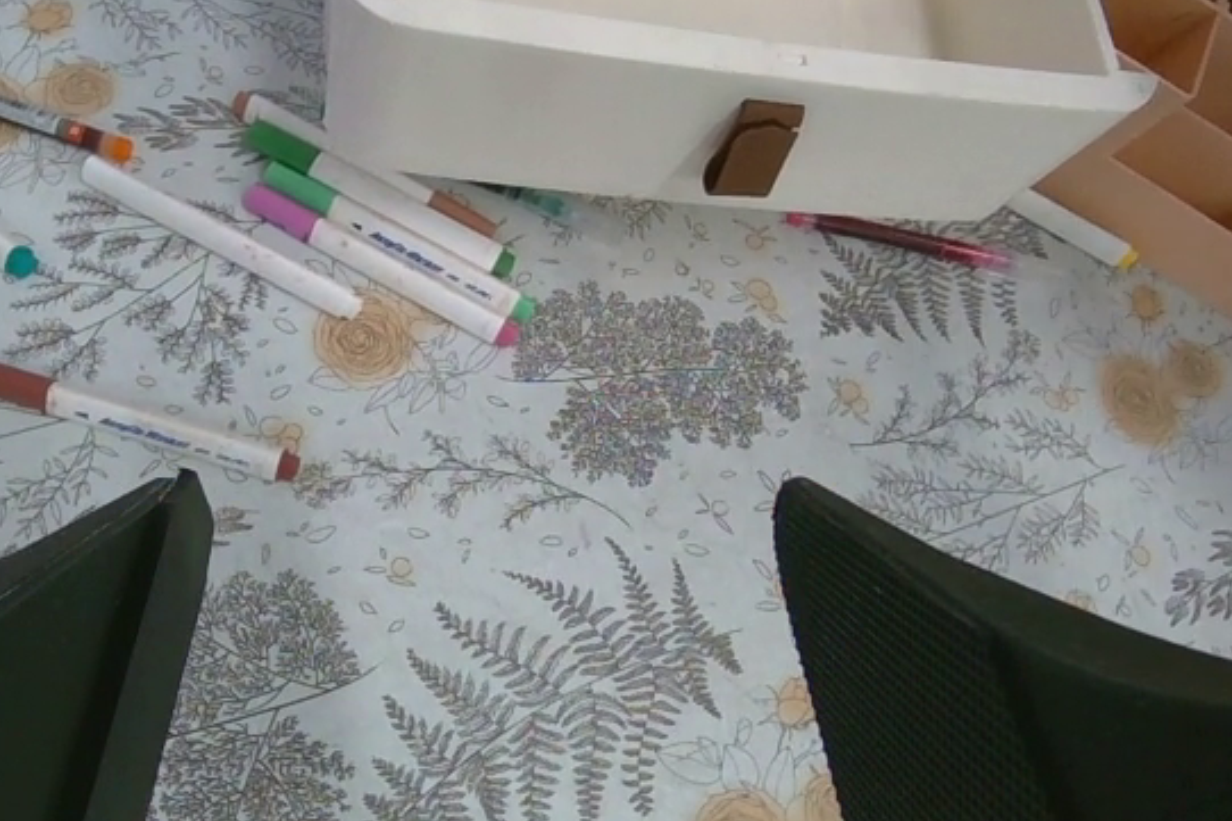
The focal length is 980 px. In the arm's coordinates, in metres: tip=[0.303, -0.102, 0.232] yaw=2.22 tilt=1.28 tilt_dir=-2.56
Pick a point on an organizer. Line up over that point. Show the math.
Organizer: pixel (667, 1)
Going straight down, the gripper lands at: (365, 654)
Offset right in the image: about 0.096 m
Offset up in the image: about 0.235 m
Image right, in the arm's axes = (cos(yaw), sin(yaw)) = (cos(2.22), sin(2.22)) = (-0.605, 0.797)
Image up, in the arm's axes = (-sin(yaw), cos(yaw)) = (-0.797, -0.605)
Move = offset right * image right + offset up * image up = 0.096 * (-0.605, 0.797) + 0.235 * (-0.797, -0.605) = (-0.245, -0.066) m
Target = tip + move = (0.303, -0.102) + (-0.245, -0.066) = (0.058, -0.168) m
Length of the move = sqrt((-0.245)^2 + (-0.066)^2) = 0.254 m
Lined up before moving (within 0.02 m)? 0.254 >= 0.02, so no
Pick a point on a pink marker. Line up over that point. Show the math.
Pink marker: pixel (264, 201)
Going straight down, the gripper lands at: (365, 654)
Offset right in the image: about -0.051 m
Offset up in the image: about 0.176 m
Image right, in the arm's axes = (cos(yaw), sin(yaw)) = (cos(2.22), sin(2.22)) = (-0.605, 0.797)
Image up, in the arm's axes = (-sin(yaw), cos(yaw)) = (-0.797, -0.605)
Move = offset right * image right + offset up * image up = -0.051 * (-0.605, 0.797) + 0.176 * (-0.797, -0.605) = (-0.109, -0.147) m
Target = tip + move = (0.303, -0.102) + (-0.109, -0.147) = (0.194, -0.249) m
Length of the move = sqrt((-0.109)^2 + (-0.147)^2) = 0.183 m
Lined up before moving (within 0.02 m)? 0.183 >= 0.02, so no
